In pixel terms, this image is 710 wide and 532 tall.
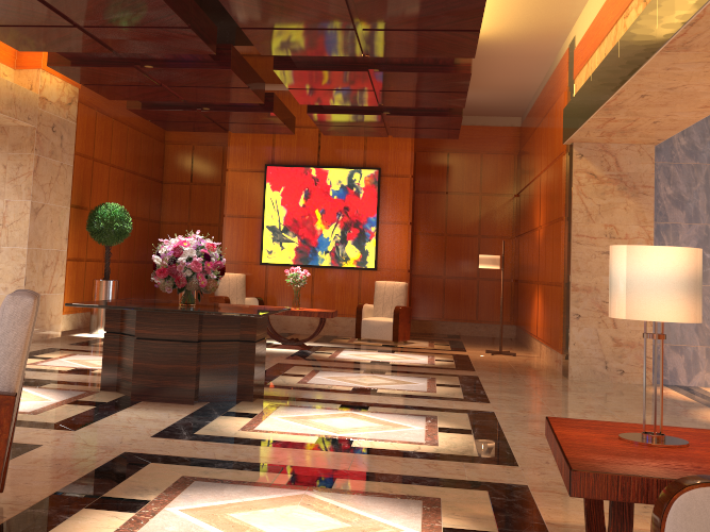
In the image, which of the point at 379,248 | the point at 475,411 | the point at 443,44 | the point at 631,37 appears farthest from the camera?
the point at 379,248

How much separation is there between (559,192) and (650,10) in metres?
5.25

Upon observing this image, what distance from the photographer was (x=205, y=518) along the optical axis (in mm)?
4261

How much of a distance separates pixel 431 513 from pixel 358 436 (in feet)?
6.46

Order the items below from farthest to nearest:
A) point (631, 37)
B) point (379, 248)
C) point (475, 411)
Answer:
point (379, 248) > point (475, 411) > point (631, 37)

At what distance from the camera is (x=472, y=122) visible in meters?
18.2

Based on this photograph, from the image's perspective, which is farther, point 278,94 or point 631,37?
point 278,94

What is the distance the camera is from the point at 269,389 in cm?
871

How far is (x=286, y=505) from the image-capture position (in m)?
4.58

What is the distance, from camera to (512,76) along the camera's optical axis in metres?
14.4

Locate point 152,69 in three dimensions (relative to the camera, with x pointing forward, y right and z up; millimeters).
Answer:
(10452, -2297, 2226)

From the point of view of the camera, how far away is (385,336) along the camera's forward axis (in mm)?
15000

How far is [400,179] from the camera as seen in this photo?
52.6 feet

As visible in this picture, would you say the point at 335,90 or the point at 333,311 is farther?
the point at 333,311

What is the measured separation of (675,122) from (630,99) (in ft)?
4.53

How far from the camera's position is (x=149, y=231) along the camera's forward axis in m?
17.9

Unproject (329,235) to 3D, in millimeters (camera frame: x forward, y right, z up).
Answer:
(16048, -436, 518)

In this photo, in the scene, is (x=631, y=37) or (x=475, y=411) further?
(x=475, y=411)

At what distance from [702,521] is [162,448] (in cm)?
372

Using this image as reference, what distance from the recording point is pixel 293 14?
791 centimetres

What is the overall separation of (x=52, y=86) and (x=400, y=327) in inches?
253

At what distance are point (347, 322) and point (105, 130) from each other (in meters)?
5.16

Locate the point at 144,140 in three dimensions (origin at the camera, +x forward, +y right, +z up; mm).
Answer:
(17205, -3918, 2315)
